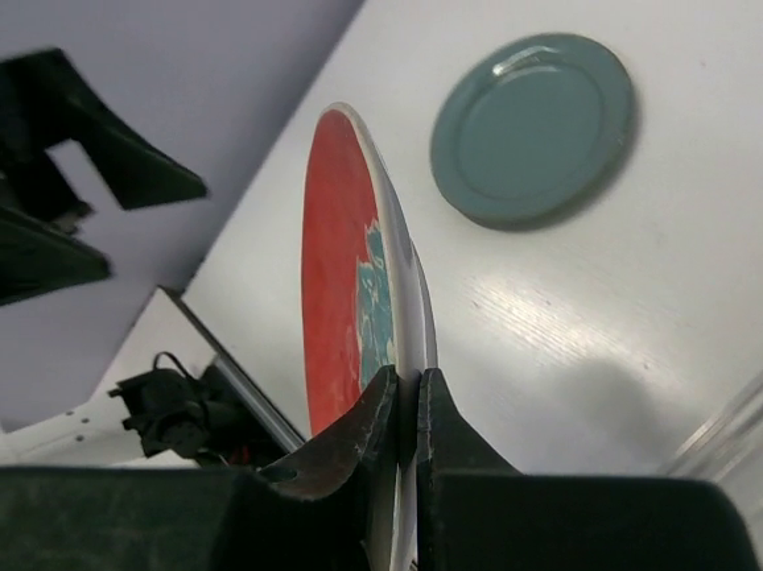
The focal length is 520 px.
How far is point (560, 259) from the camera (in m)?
0.512
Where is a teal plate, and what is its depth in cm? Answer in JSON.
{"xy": [532, 128], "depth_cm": 53.8}
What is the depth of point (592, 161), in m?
0.499
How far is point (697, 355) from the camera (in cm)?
43.1
